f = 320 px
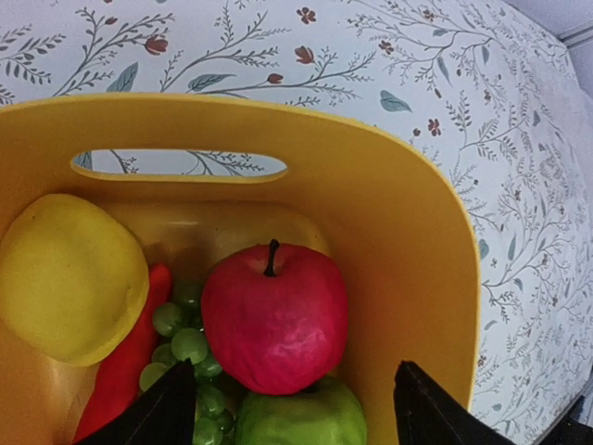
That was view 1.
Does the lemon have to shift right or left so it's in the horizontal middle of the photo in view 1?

Right.

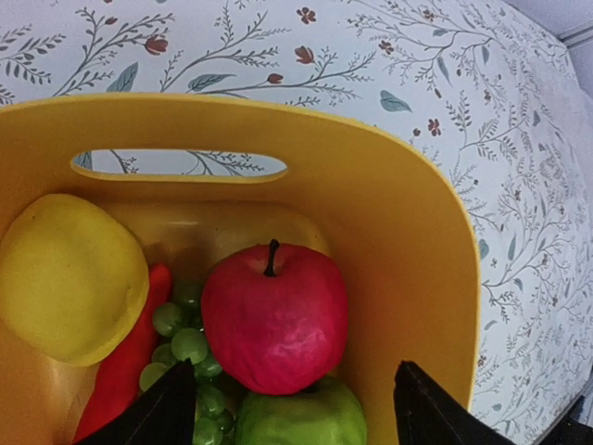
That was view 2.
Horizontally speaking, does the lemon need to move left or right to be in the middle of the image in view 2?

Right.

